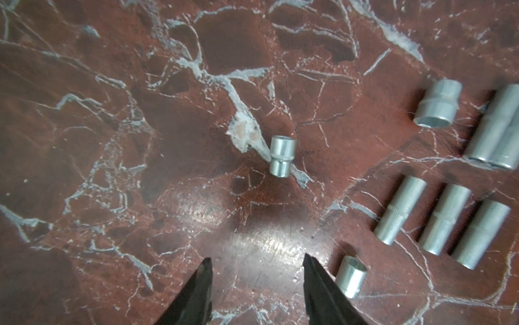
* **required vertical gripper shift to the short socket, wrist frame:** up: 40 mm
* **the short socket lateral displacement from the fingertips:** right: 14 mm
* **the short socket ahead of fingertips along the gripper's axis:** 39 mm
